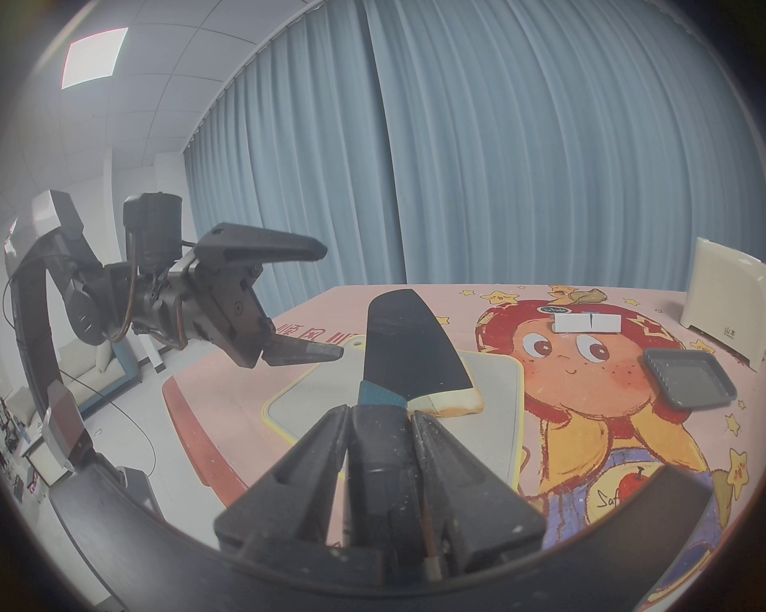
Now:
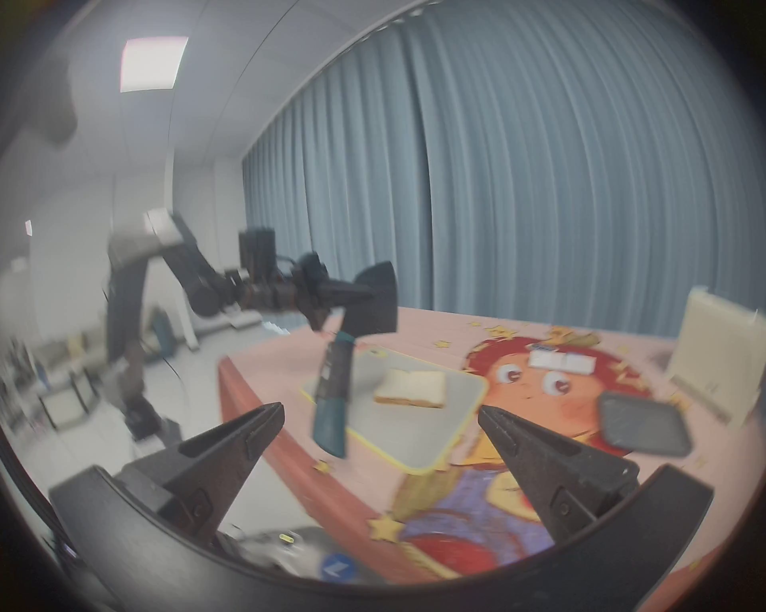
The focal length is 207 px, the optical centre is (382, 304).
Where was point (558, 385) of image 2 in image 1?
[595, 351]
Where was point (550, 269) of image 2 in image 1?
[527, 231]
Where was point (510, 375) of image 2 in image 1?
[539, 348]
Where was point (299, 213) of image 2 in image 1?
[249, 202]
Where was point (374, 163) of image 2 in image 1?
[326, 136]
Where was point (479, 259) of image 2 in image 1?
[452, 227]
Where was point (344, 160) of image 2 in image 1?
[293, 137]
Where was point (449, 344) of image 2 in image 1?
[449, 320]
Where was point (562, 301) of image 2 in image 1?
[542, 264]
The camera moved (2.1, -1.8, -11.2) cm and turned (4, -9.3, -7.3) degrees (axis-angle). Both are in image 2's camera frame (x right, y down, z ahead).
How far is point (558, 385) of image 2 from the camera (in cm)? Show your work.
In image 1: (595, 351)
Lens distortion: too large to triangulate
Estimated depth ~ 25.6 cm
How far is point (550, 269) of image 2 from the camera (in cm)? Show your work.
In image 1: (527, 231)
Lens distortion: too large to triangulate
Estimated depth ~ 80.4 cm
